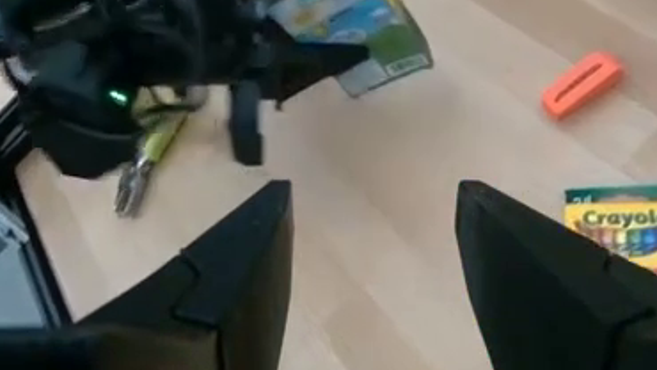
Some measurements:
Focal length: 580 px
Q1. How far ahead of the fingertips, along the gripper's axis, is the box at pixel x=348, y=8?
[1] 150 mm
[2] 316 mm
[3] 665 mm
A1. [2] 316 mm

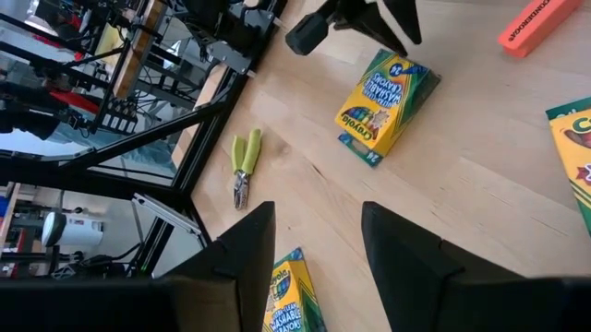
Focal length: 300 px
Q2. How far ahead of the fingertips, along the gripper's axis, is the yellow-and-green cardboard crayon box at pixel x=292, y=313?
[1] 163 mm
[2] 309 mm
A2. [1] 163 mm

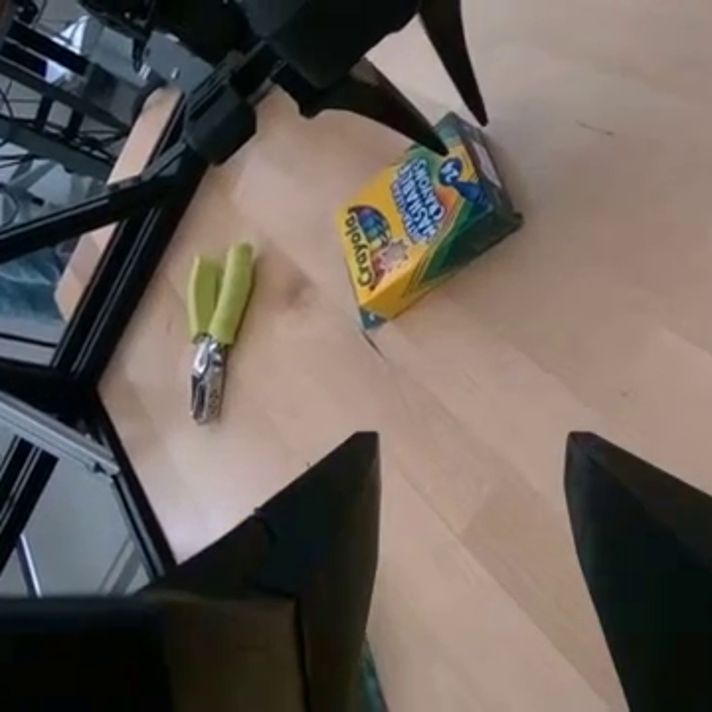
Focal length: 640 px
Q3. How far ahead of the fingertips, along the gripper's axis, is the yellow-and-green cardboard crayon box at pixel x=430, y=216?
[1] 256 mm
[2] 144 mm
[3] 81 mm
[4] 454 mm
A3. [1] 256 mm

